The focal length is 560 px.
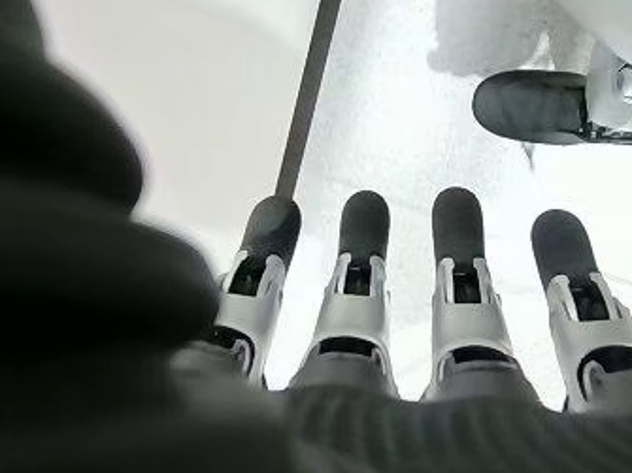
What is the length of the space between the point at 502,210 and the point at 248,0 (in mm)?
300

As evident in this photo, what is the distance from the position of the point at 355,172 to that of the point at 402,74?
0.109 m

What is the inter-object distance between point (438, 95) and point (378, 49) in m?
0.076

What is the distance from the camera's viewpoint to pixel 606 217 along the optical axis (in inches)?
19.55

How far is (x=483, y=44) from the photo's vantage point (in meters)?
0.515

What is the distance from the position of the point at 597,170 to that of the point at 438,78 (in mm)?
173

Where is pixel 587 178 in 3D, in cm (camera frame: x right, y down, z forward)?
(25.2, -5.4, 49.9)

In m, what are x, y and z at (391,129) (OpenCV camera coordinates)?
(0.076, -0.109, 0.558)

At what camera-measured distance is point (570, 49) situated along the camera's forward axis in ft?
1.600

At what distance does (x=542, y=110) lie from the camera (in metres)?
0.475

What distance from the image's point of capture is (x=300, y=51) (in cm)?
50.8

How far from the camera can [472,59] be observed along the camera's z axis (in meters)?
0.521

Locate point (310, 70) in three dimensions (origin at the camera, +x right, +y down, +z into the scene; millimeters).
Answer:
(-6, -163, 544)

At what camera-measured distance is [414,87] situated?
0.545 metres

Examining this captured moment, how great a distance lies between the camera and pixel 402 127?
55.5 cm

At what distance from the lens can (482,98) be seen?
509 mm
